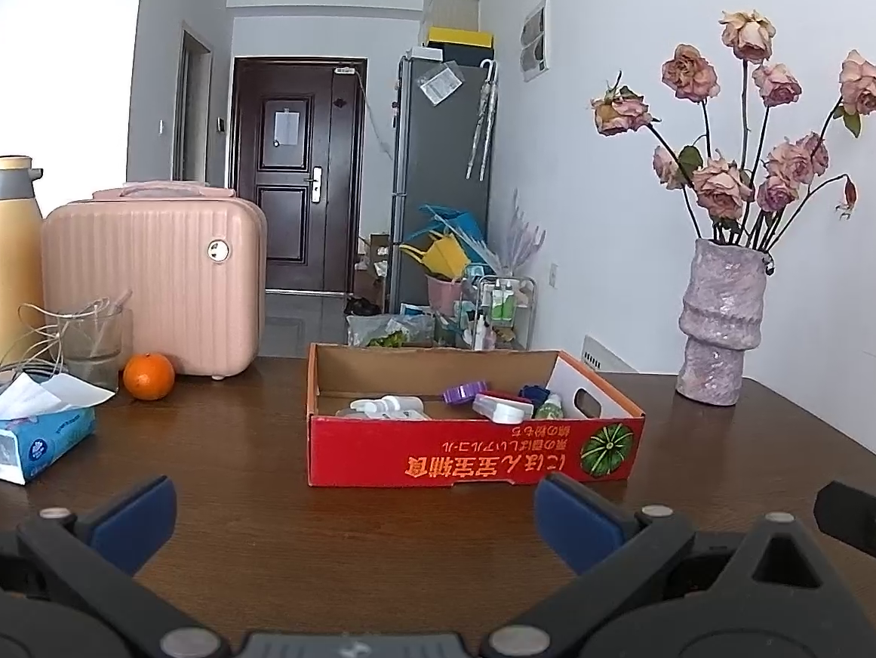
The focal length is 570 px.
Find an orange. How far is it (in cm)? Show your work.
Position in the image: (149, 377)
Opposite edges: (148, 353), (148, 400)
Apparent size = 400 − 353 = 47 px
Actual size ≈ 5.6 cm
Depth = focal length × actual size / apparent size = 570 × 5.6 / 47 = 67.9 cm
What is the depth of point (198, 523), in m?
0.430
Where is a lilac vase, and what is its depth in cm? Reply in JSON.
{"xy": [723, 298], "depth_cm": 69.0}
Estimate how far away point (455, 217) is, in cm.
288.8
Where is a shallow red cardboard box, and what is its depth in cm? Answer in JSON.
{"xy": [451, 449], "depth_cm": 49.4}
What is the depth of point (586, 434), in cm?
50.0
